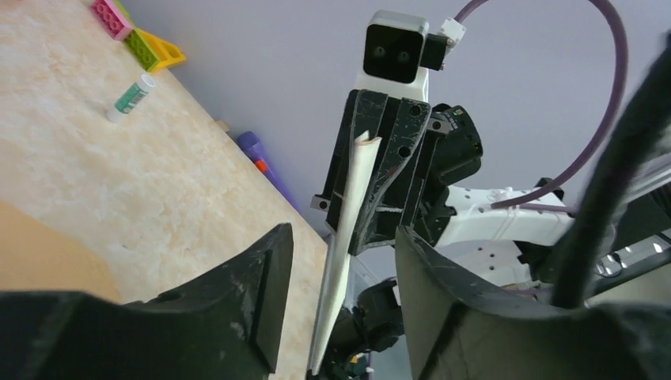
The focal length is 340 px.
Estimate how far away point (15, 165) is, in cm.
33.0
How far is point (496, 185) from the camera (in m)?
0.791
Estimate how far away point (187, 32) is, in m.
0.698
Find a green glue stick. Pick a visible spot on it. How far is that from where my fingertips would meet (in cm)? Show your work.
Where the fingertips would meet: pixel (341, 234), depth: about 14.9 cm
Green glue stick: pixel (138, 90), depth: about 44.6 cm
Ahead = object depth - fingertip depth = 44.6 - 14.9 = 29.7 cm
Right of the fingertips: about -26.6 cm
Down from the fingertips: about -15.0 cm
Total distance = sqrt(ahead^2 + right^2 + down^2) = sqrt(29.7^2 + (-26.6)^2 + (-15.0)^2) = 42.6 cm
